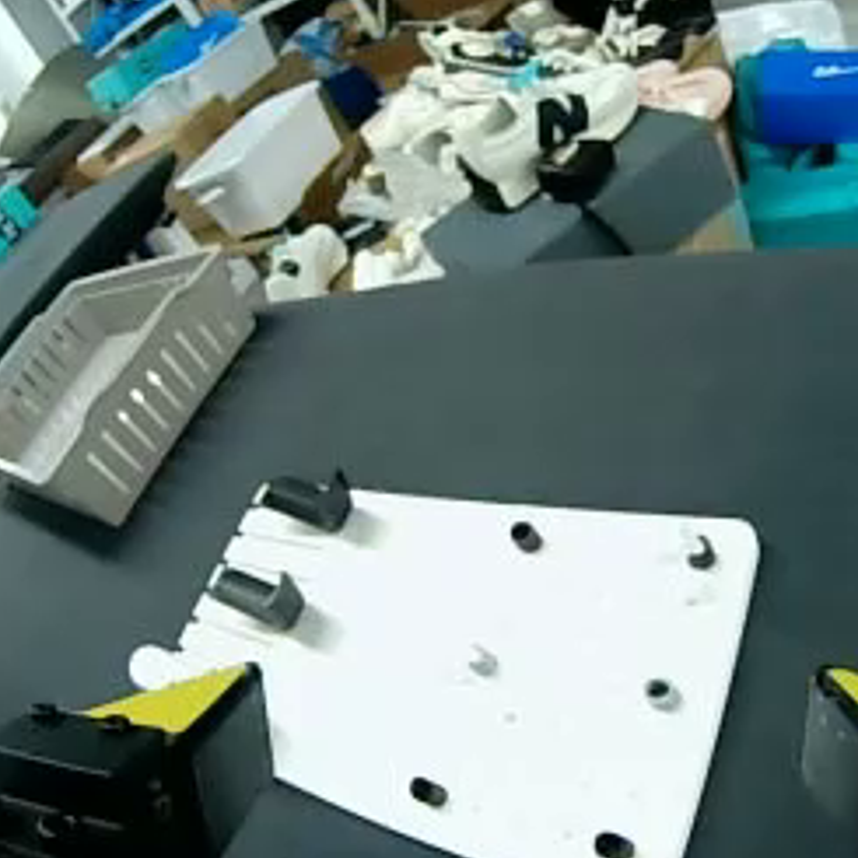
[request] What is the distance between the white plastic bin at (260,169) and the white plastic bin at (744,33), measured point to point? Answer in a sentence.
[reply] The estimated distance from the white plastic bin at (744,33) to the white plastic bin at (260,169) is 119 cm.
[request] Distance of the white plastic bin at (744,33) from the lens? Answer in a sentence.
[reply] The scene depth at the white plastic bin at (744,33) is 139 cm.
